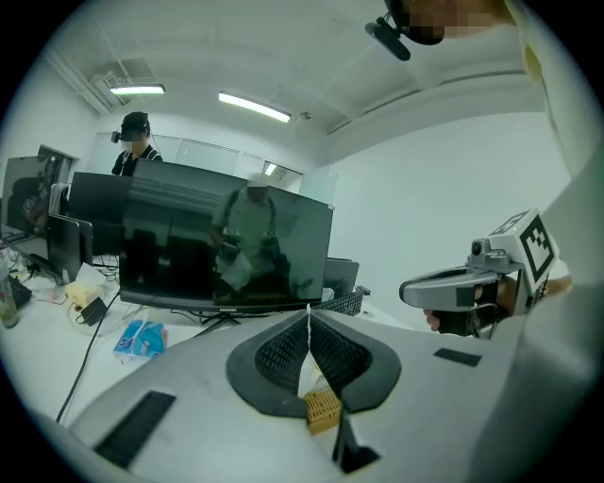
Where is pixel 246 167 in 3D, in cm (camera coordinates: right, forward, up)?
(-111.3, 246.7, 141.8)

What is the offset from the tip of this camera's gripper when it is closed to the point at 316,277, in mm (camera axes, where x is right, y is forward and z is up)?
(34, 370, -75)

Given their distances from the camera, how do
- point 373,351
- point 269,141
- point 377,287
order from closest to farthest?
point 373,351 → point 377,287 → point 269,141

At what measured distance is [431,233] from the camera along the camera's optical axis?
3.333ft

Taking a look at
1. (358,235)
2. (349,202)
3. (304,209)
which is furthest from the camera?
(349,202)

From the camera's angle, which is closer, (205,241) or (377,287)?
(205,241)

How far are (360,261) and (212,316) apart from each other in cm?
160.8

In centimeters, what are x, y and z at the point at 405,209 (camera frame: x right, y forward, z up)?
(104.0, 127.3, 31.7)

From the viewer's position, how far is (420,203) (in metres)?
1.139

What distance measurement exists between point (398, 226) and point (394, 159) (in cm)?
88.0

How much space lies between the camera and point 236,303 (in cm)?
35.1

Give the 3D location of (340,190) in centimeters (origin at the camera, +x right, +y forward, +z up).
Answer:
(59.3, 224.3, 83.7)

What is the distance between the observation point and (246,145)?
235.0 centimetres

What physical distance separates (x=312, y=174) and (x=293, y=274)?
111.49 inches

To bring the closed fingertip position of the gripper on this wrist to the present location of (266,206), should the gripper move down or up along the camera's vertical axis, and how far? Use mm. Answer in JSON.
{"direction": "up", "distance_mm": 149}

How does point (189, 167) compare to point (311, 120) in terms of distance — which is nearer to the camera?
point (189, 167)

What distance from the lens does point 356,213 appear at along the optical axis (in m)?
1.865

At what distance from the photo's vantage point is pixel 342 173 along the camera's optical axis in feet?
7.492

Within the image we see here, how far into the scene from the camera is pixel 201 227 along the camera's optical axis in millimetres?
303

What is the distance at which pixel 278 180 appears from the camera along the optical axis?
2.995m

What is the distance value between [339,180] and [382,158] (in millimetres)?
834

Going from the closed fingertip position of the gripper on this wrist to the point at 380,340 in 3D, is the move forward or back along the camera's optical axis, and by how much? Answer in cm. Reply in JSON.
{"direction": "back", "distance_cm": 5.6}

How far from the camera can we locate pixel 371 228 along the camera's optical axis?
5.288 feet

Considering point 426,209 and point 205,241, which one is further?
point 426,209

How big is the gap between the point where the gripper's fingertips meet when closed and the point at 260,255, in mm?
301

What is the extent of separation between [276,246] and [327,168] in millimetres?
2704

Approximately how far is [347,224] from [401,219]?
2.536 feet
